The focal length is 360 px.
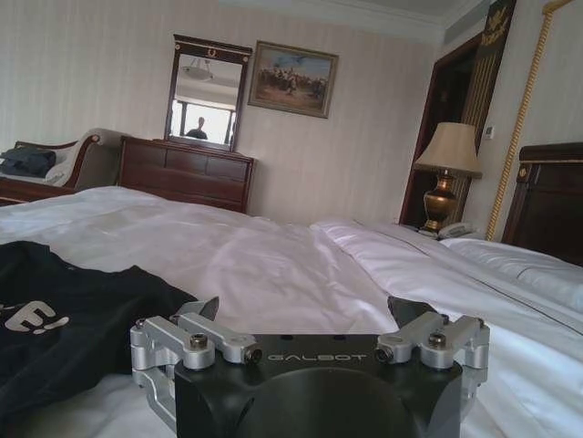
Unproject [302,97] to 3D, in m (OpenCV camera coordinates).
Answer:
(0.148, -1.218, 3.488)

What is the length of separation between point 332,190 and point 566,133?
214.1cm

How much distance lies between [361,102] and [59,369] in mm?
3565

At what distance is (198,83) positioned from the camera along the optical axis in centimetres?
340.6

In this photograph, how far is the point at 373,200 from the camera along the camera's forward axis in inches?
144.52

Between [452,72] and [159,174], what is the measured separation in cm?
282.4

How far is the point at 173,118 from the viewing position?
3451mm

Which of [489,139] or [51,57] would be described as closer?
[489,139]

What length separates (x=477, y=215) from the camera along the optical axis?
7.577 ft

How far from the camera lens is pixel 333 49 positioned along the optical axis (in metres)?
3.433

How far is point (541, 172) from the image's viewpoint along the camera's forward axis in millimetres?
1752

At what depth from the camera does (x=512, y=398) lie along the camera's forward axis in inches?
16.67

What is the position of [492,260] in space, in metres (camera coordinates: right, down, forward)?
(0.815, 0.154, 1.413)

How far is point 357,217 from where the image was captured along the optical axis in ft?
12.140

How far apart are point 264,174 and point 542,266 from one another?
267.7 cm

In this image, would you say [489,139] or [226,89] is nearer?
[489,139]

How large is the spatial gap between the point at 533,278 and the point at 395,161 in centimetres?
255.6

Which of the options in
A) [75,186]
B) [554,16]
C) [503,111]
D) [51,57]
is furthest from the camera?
[51,57]

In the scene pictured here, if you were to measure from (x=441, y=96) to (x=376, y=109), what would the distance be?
23.83 inches

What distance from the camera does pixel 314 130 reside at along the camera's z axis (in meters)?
3.552

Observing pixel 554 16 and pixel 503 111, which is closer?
pixel 554 16

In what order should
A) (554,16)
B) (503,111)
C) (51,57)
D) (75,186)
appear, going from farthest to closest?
1. (51,57)
2. (75,186)
3. (503,111)
4. (554,16)

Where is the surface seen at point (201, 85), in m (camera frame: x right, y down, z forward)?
(-0.824, -1.307, 3.409)
